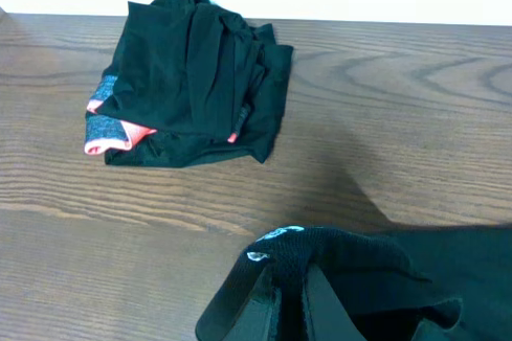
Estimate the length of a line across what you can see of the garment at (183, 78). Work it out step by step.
True span ≈ 22.5 cm
Endpoints: (108, 67), (285, 93)
Span in the image = √((285 - 108)² + (93 - 67)²) = 179 px
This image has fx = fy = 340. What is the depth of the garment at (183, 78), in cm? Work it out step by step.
Distance from the camera = focal length · true span / span in the image = 340 · 22.5 / 179 = 42.7 cm
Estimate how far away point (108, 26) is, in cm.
57.9
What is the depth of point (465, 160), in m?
0.434
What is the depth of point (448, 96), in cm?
47.3
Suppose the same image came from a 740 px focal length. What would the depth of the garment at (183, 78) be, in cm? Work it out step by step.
Distance from the camera = focal length · true span / span in the image = 740 · 22.5 / 179 = 93.0 cm
